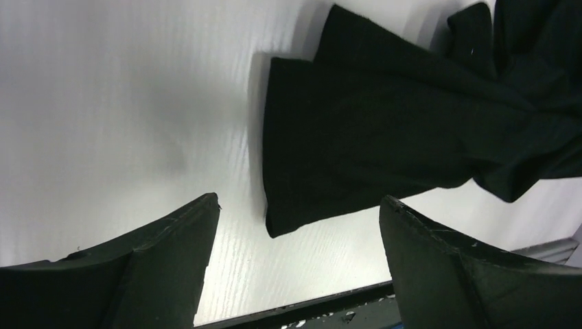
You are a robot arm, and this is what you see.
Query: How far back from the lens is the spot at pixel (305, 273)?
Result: About 256 millimetres.
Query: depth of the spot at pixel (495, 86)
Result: It's about 231 millimetres away.
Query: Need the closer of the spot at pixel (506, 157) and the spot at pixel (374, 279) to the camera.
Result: I'd say the spot at pixel (506, 157).
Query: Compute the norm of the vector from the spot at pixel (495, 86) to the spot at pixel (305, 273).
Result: 217 millimetres
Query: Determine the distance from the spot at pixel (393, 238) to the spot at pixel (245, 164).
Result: Close to 96 millimetres.
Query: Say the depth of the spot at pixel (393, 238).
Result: 126 millimetres or so.
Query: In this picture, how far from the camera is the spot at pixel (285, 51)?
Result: It's roughly 160 millimetres from the lens.
